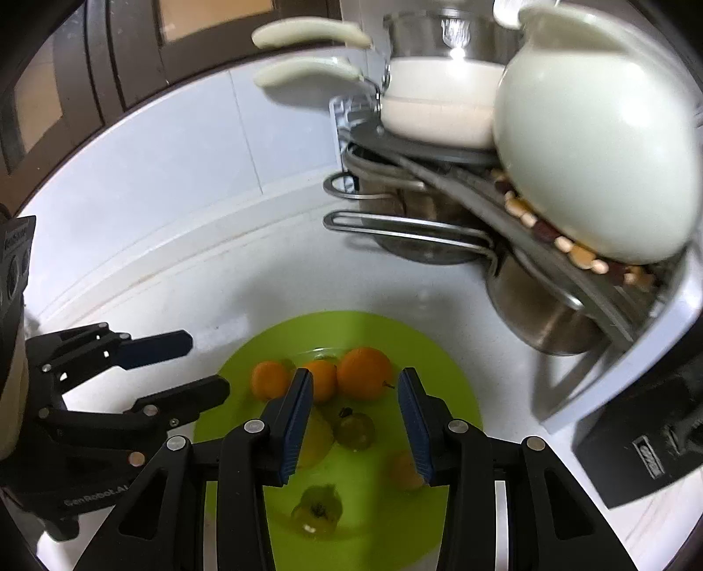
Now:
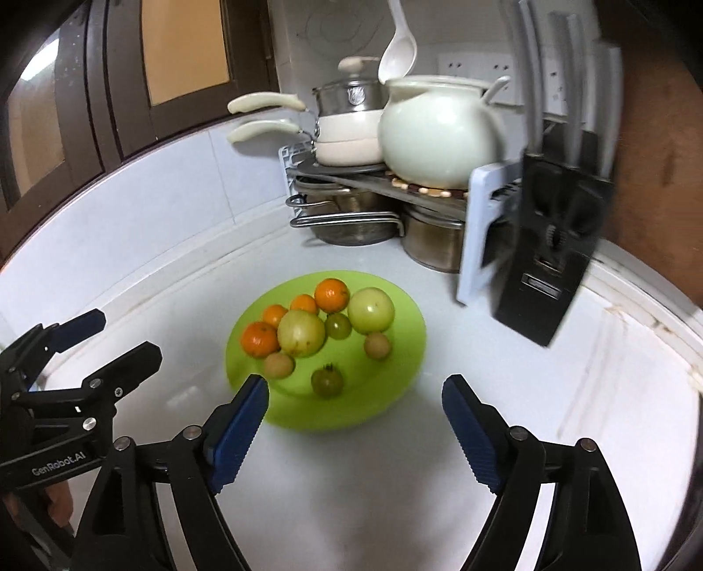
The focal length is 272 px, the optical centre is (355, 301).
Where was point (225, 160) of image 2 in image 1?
[251, 110]
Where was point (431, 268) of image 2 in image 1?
[516, 335]
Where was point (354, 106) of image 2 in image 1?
[449, 49]
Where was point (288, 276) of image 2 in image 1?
[312, 294]
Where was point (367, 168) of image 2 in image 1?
[461, 156]
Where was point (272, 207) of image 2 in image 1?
[312, 178]
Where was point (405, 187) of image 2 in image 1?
[530, 222]
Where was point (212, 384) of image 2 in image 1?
hidden
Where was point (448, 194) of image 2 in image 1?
[604, 269]
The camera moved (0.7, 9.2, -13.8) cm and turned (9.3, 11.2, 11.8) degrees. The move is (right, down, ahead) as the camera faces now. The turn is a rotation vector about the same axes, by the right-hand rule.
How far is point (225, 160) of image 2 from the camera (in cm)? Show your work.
Same point in image 1: (251, 110)
Lens distortion: too large to triangulate
Depth ~ 40.9 cm
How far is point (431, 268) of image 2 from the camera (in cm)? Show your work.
Same point in image 1: (516, 335)
Lens distortion: too large to triangulate
Depth ~ 38.0 cm
